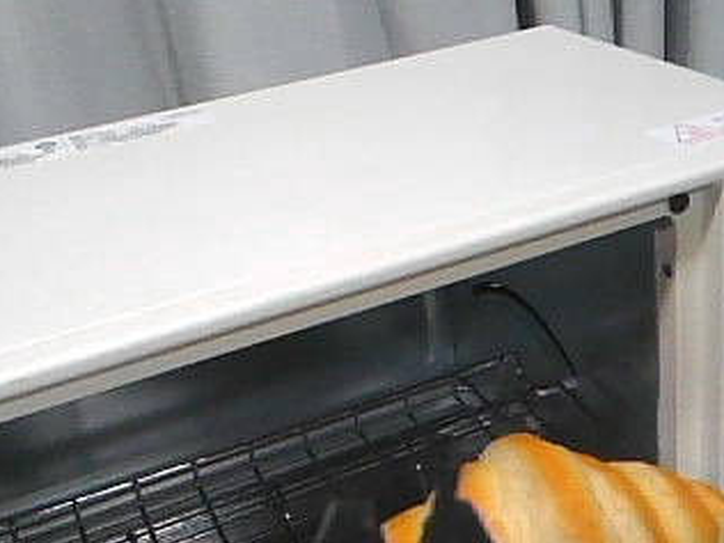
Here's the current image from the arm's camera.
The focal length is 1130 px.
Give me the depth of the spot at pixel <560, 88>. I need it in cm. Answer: The camera is 44.6 centimetres from the spot at pixel <560, 88>.
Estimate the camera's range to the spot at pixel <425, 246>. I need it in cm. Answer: Depth: 33.0 centimetres.
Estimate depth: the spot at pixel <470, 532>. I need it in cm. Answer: Roughly 10.3 centimetres.
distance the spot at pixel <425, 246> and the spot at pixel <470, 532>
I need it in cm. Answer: It comes to 22.9 centimetres.
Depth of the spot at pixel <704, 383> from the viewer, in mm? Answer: Looks like 393 millimetres.
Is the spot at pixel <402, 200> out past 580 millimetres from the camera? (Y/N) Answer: N
